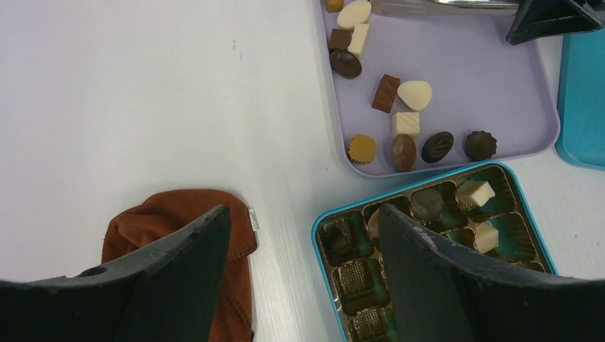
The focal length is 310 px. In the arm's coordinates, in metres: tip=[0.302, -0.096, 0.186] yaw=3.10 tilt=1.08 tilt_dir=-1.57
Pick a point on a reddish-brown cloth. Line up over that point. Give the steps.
Reddish-brown cloth: pixel (175, 206)
Where the gripper would land: (316, 219)
Offset right in the image ~ -0.150 m
Offset up in the image ~ 0.016 m
Image right, in the arm's axes = (cos(yaw), sin(yaw)) = (cos(3.10), sin(3.10)) = (-0.999, 0.042)
Image up, in the arm's axes = (-sin(yaw), cos(yaw)) = (-0.042, -0.999)
Move = offset right * image right + offset up * image up = -0.150 * (-0.999, 0.042) + 0.016 * (-0.042, -0.999) = (0.149, -0.022) m
Target = tip + move = (0.302, -0.096) + (0.149, -0.022) = (0.451, -0.118) m
Distance to move = sqrt(0.149**2 + (-0.022)**2) = 0.151 m
Lined up to begin with (within 0.02 m)? 0.151 >= 0.02, so no
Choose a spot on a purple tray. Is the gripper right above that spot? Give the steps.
Purple tray: pixel (450, 51)
Where the gripper would land: (316, 219)
Offset right in the image ~ 0.147 m
Offset up in the image ~ 0.182 m
Image right, in the arm's axes = (cos(yaw), sin(yaw)) = (cos(3.10), sin(3.10)) = (-0.999, 0.042)
Image up, in the arm's axes = (-sin(yaw), cos(yaw)) = (-0.042, -0.999)
Move = offset right * image right + offset up * image up = 0.147 * (-0.999, 0.042) + 0.182 * (-0.042, -0.999) = (-0.154, -0.176) m
Target = tip + move = (0.302, -0.096) + (-0.154, -0.176) = (0.148, -0.272) m
Distance to move = sqrt((-0.154)**2 + (-0.176)**2) = 0.234 m
Lined up (within 0.02 m)? 0.234 >= 0.02, so no
